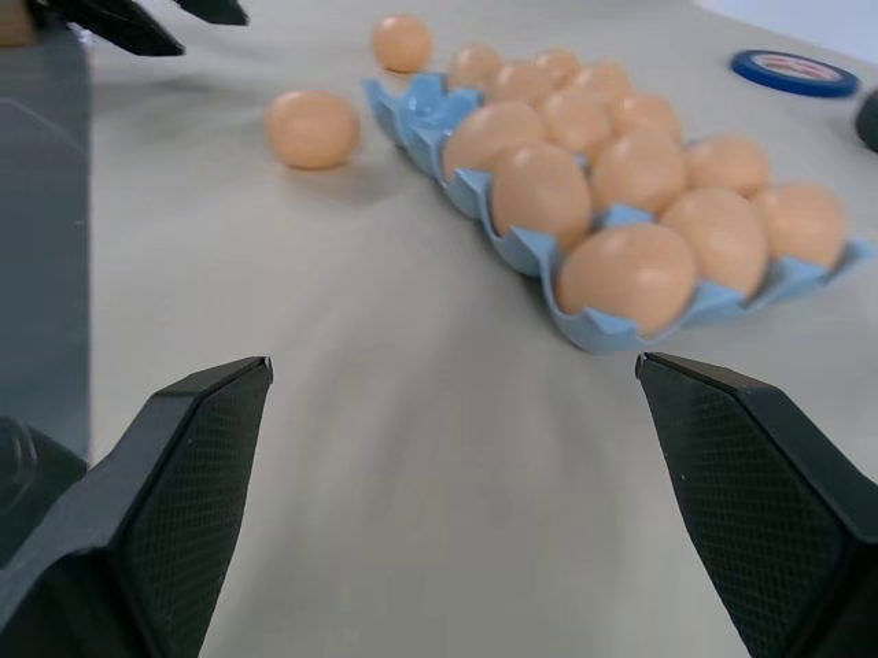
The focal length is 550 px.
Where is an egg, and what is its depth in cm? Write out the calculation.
Location: (635, 270)
Opposite edges: (568, 256), (692, 292)
Size in pixels = √((692 - 568)² + (292 - 256)²) = 129 px
Physical size ≈ 4.3 cm
Depth = focal length · physical size / size in pixels = 550 · 4.3 / 129 = 18.3 cm
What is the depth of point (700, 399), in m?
0.083
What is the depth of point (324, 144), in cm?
27.5
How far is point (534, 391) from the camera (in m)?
0.192
